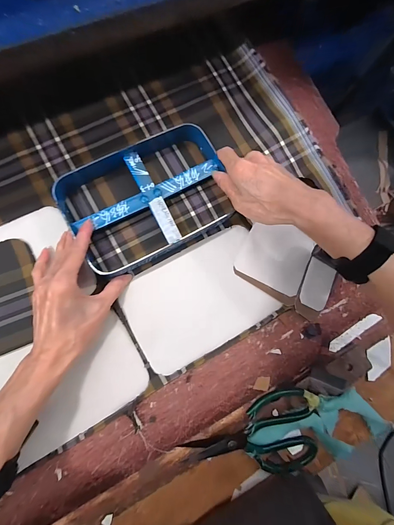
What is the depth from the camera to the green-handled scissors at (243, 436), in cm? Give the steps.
Edge pixels: (196, 456), (304, 391)
Real size across the line of sight: about 15.8 cm
Apparent size = sqrt((304 - 196)^2 + (456 - 391)^2) = 126 px
Focal length: about 260 px
Depth = focal length * real size / apparent size = 260 * 15.8 / 126 = 32.6 cm
